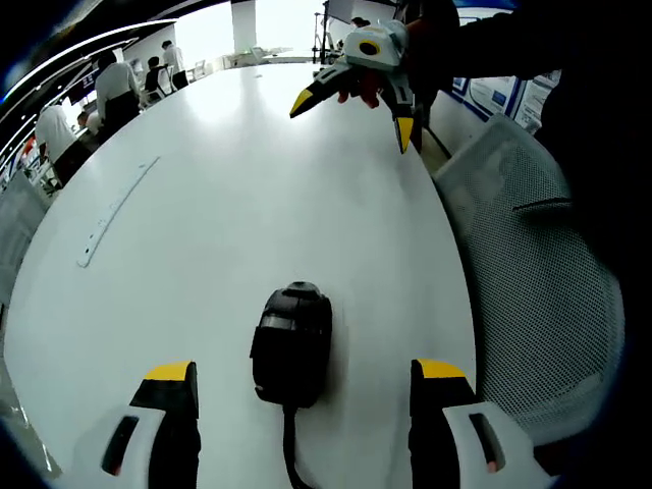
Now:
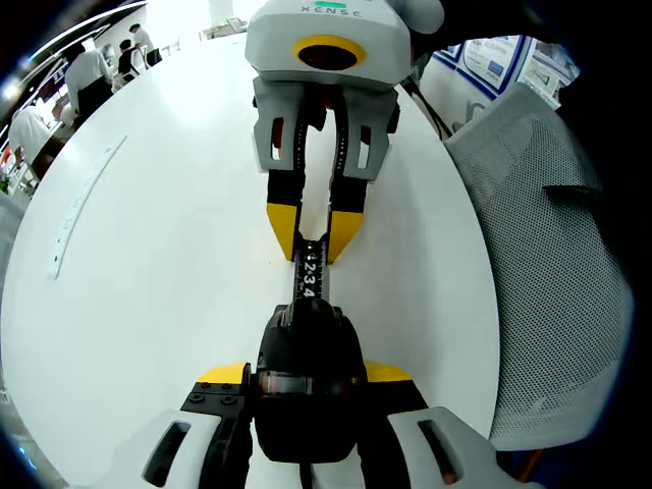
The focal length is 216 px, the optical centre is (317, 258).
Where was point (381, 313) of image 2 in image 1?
[361, 308]
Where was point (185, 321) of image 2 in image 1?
[202, 304]
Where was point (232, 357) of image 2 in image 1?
[237, 334]
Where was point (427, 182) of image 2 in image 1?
[411, 208]
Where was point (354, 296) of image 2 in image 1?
[339, 294]
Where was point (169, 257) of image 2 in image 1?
[194, 254]
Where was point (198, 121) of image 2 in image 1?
[223, 147]
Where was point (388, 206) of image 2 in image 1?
[374, 226]
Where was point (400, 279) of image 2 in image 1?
[379, 283]
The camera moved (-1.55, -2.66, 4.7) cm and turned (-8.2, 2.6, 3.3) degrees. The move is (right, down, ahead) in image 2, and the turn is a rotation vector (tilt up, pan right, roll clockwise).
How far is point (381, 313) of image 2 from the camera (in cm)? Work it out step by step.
Match in image 1: (361, 308)
Lens distortion: small
With the camera's turn undone = (361, 308) rotated by (8.2, -2.6, -3.3) degrees = (352, 274)
Disparity in y = 274 - 313 = -39 px
Pixels from centre = 274 - 258 = 16 px
Depth = (focal length * move down - pixels from centre * move ahead) / disparity = (216 * (-2.66) - 16 * 4.7) / (-39) = (-574.56 - 75.2) / (-39) = -649.76 / (-39) = 16.7 cm
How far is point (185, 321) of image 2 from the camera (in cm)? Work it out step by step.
Match in image 1: (202, 304)
Lens distortion: too large to triangulate
Depth ≈ 15.2 cm
